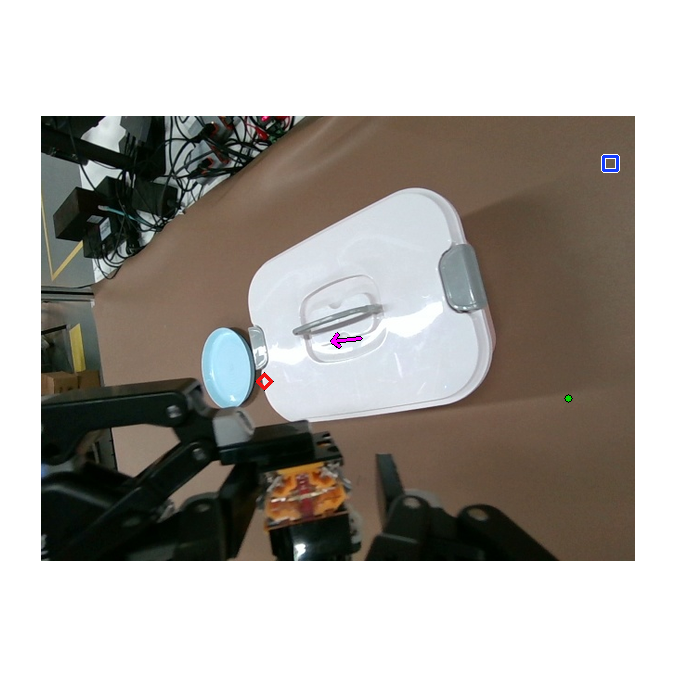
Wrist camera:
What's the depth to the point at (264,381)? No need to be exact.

About 52 centimeters.

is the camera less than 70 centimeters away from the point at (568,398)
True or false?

True.

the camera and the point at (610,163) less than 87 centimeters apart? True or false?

True.

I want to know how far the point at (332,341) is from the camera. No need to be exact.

About 45 centimeters.

